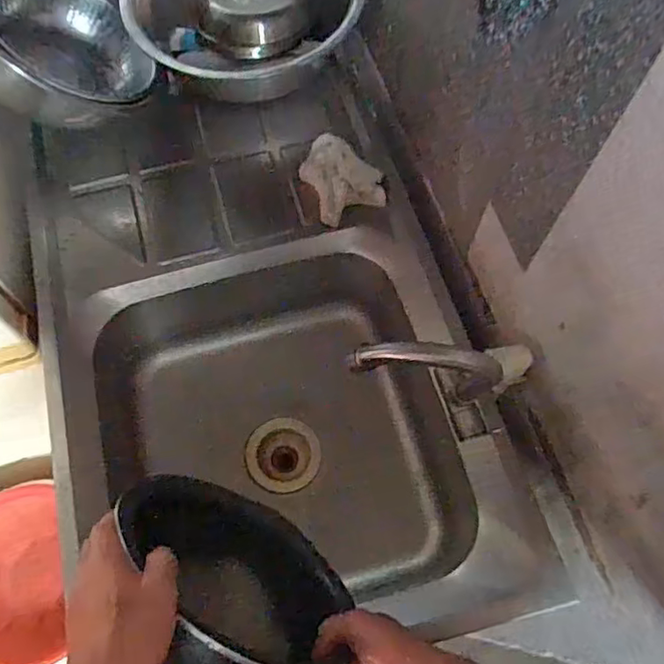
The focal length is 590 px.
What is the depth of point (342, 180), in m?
0.763
